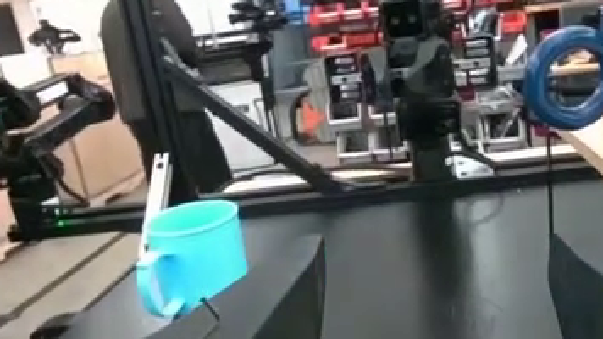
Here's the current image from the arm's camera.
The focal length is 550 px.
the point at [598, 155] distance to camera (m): 0.324
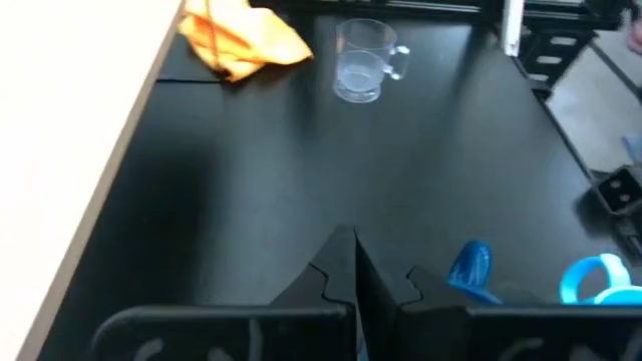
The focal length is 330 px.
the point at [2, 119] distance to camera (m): 0.198
